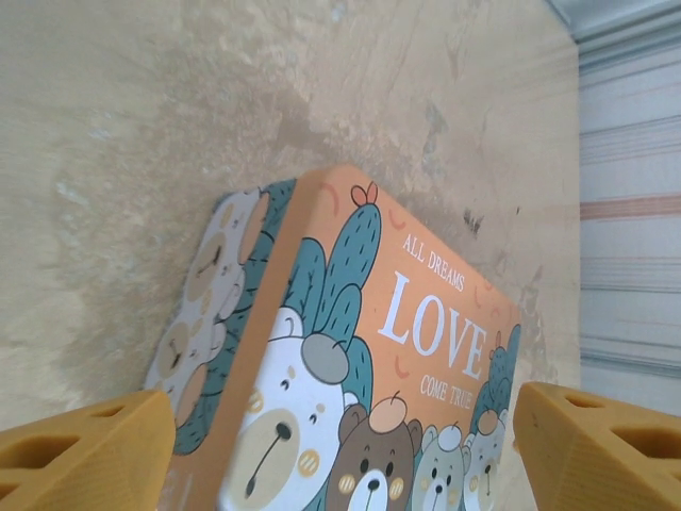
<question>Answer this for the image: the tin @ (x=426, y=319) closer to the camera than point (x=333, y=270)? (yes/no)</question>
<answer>no</answer>
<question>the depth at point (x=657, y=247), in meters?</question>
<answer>Around 0.578 m.</answer>
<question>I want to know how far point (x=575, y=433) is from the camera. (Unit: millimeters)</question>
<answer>Depth: 71 mm.</answer>
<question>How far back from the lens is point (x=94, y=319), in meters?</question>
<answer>About 0.151 m from the camera.</answer>
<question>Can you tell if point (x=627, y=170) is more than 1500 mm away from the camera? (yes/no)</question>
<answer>no</answer>
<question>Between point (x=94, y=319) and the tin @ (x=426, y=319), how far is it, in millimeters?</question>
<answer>About 128 mm.</answer>
